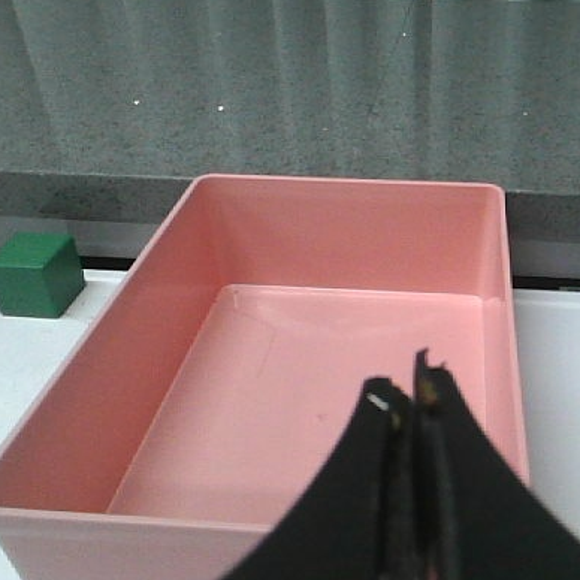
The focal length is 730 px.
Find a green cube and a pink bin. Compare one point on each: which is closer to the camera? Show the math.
Green cube: at (36, 277), depth ≈ 56.8 cm
Pink bin: at (199, 404), depth ≈ 49.8 cm
Compare the depths: 49.8 < 56.8
Closer: pink bin
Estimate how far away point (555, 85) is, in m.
0.79
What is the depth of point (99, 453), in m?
0.42
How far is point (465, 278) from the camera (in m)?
0.60
